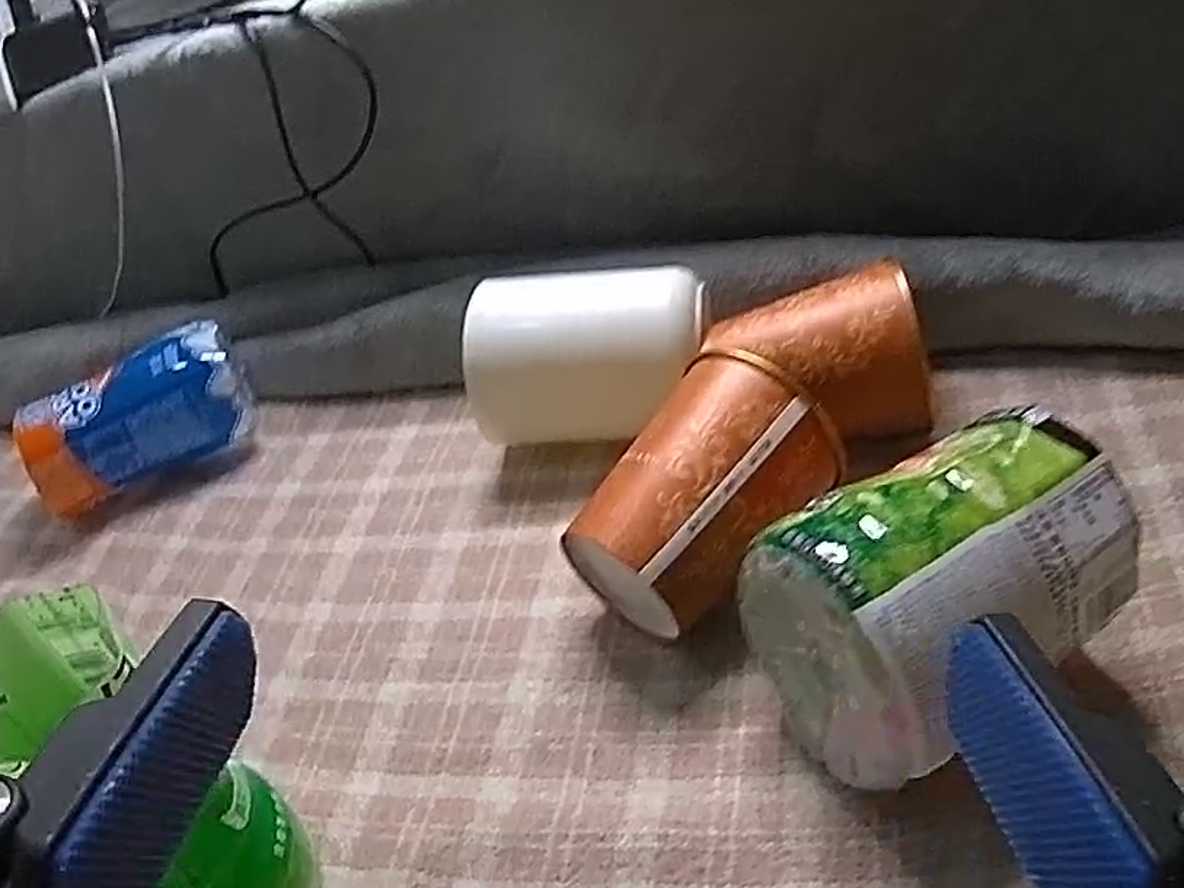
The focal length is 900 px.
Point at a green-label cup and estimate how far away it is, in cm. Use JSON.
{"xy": [938, 593], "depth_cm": 19.8}
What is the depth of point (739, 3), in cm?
36.7
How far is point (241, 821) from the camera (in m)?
0.207
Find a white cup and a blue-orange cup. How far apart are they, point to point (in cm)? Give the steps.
White cup: at (581, 374), depth ≈ 35.7 cm
Blue-orange cup: at (137, 433), depth ≈ 40.4 cm
Offset across the image ≈ 22.3 cm
Depth offset = 40.4 − 35.7 = 4.7 cm
Straight-line distance = √(offset across the image² + depth offset²) = √(22.3² + 4.7²) = 22.8 cm
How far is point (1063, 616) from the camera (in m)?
0.208
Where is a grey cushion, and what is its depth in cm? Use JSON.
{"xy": [661, 120], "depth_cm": 40.4}
